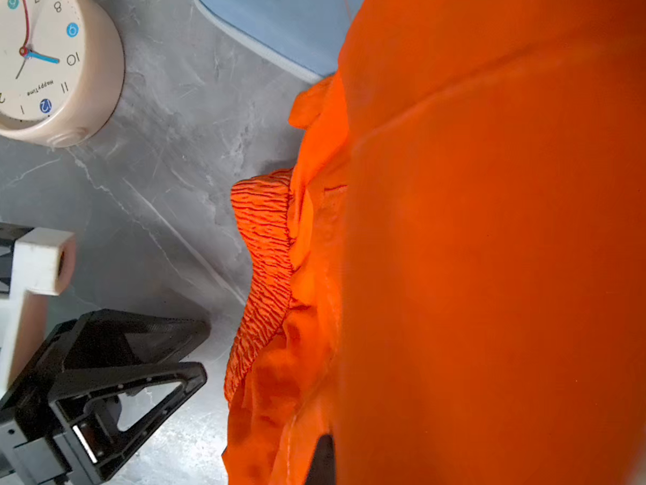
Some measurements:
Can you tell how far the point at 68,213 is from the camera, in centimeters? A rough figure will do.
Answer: 32 cm
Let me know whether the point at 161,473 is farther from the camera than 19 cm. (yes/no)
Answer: Yes
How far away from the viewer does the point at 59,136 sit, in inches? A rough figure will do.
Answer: 12 in
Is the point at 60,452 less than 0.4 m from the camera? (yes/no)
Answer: Yes
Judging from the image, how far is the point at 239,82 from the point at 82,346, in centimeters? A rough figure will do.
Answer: 21 cm
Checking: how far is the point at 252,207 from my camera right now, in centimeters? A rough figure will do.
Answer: 25 cm
